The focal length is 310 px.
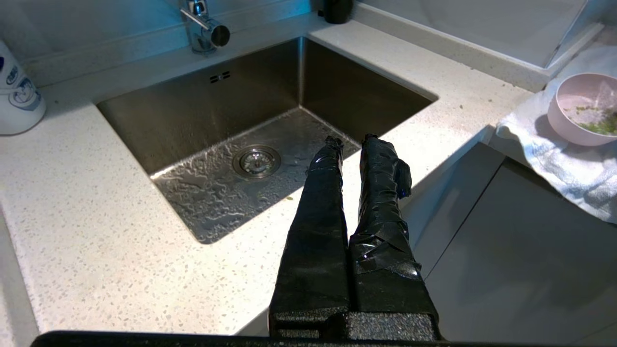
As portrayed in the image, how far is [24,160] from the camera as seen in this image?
42.8 centimetres

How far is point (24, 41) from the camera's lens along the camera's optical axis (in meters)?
0.518

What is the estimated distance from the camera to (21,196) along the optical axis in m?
0.385

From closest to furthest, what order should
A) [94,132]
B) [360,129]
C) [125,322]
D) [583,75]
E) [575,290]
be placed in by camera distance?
[125,322] → [94,132] → [583,75] → [575,290] → [360,129]

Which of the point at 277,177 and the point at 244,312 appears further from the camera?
the point at 277,177

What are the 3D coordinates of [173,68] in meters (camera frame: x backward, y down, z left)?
(-0.631, -0.229, 0.275)

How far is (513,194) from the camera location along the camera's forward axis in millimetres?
581

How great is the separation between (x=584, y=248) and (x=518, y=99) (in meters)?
0.289

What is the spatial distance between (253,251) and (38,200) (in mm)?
280

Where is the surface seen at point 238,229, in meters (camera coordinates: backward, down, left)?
(-0.363, 0.057, 0.082)

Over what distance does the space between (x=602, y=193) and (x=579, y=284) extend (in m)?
0.221

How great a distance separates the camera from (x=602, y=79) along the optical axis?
0.508 meters

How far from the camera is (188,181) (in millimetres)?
704

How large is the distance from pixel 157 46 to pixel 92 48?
11.7 cm

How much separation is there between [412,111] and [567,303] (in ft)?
1.591

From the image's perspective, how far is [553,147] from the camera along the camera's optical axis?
1.596 feet

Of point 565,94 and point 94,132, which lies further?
point 565,94

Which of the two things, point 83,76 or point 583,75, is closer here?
point 583,75

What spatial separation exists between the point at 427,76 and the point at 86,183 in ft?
2.050

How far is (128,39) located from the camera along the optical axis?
613 millimetres

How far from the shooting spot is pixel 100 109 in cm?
54.9

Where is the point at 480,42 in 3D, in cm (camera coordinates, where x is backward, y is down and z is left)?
(-65.1, -29.3, -36.2)

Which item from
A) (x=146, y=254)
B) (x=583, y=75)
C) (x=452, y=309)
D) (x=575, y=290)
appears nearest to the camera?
(x=146, y=254)
